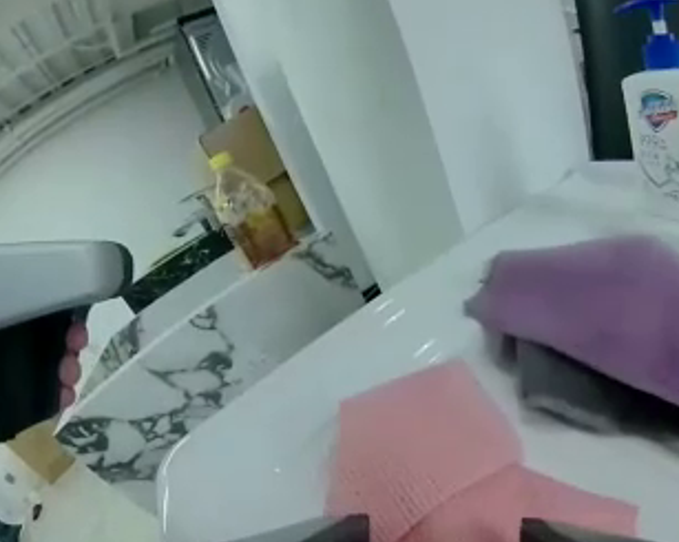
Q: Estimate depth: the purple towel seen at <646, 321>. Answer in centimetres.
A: Somewhere near 10.3 centimetres.
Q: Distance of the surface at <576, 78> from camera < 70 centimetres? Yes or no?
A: Yes
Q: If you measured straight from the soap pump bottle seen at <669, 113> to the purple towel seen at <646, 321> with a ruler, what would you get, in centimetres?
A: My estimate is 17.2 centimetres.
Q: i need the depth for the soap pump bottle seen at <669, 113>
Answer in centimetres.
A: It's roughly 15.8 centimetres from the lens.
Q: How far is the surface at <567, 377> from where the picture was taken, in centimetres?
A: I'd say 12.6 centimetres.
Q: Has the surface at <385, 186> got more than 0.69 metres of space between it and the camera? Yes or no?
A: No
